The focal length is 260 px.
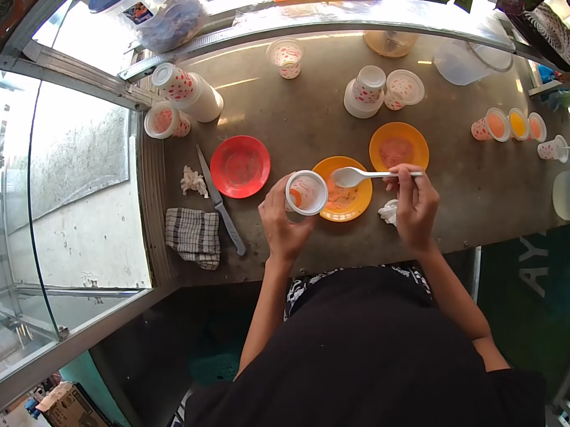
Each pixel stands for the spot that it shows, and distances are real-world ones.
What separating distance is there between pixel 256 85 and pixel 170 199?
0.310 metres

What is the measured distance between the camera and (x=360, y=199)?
47.7cm

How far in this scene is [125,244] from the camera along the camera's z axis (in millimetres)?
441

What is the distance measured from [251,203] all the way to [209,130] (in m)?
0.187

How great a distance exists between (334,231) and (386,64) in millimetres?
394

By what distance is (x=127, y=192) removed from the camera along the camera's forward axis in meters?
0.436

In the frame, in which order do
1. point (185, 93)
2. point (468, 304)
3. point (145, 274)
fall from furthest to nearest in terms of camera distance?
point (145, 274) > point (185, 93) > point (468, 304)

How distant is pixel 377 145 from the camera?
0.462 m

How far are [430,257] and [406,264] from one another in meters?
0.202

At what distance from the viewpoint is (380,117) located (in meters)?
0.470

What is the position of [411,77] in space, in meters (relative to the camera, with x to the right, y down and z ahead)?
(0.225, -0.258, 0.379)

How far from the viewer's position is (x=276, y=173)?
493 millimetres

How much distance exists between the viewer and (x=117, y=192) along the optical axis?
0.444m

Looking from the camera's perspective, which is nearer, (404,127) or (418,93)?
(418,93)

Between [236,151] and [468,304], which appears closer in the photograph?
[468,304]

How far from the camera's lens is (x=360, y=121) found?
47.5 cm

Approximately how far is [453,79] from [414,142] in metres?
0.210

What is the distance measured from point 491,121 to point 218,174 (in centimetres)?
59.4

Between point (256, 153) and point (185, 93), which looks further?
point (256, 153)

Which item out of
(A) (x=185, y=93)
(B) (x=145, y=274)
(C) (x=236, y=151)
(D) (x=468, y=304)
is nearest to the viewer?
(D) (x=468, y=304)

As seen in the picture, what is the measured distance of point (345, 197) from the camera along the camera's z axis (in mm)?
486

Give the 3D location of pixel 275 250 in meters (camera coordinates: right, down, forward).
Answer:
(-0.016, 0.059, 0.409)

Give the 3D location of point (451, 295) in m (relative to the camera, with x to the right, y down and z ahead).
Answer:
(0.233, 0.115, 0.288)
